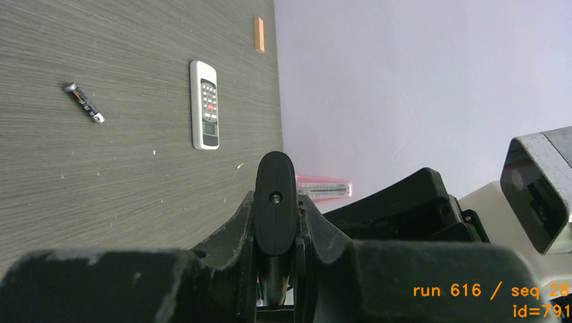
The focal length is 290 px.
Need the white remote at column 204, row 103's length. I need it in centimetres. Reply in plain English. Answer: Roughly 13.4 cm.
